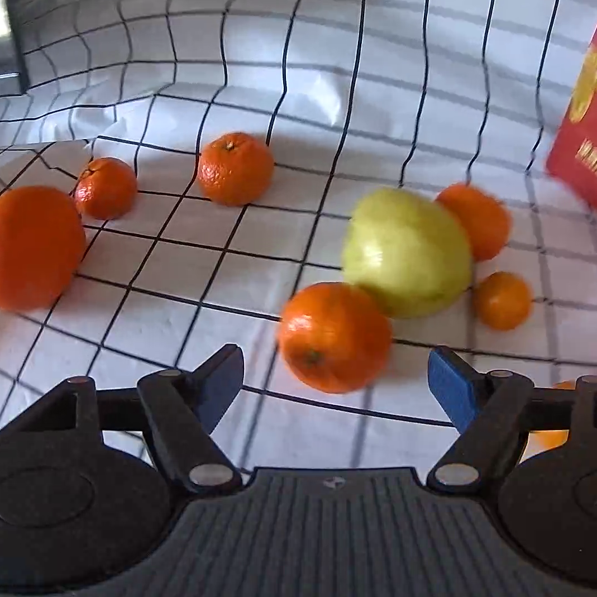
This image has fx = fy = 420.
- Would getting the round medium orange @ (335, 336) to the small mandarin involve moving it closer to the camera or farther from the camera?
- Farther
- Tell me the move, in the camera's own directions (left/right, up/down, forward/back), that brings the small mandarin @ (106, 188) to where the yellow-green apple-like fruit @ (408, 258) is.
- 176 millimetres right, 43 millimetres down and 66 millimetres back
- Where the small mandarin is the reference, is the round medium orange @ (335, 336) right or left of it in the photo?
- Right
- From what you can see, is the round medium orange @ (335, 336) narrow enough to fit between fingers opened to 100 millimetres?
- Yes
- with the small mandarin as reference, is the round medium orange @ (335, 336) up or down in the image
- Down
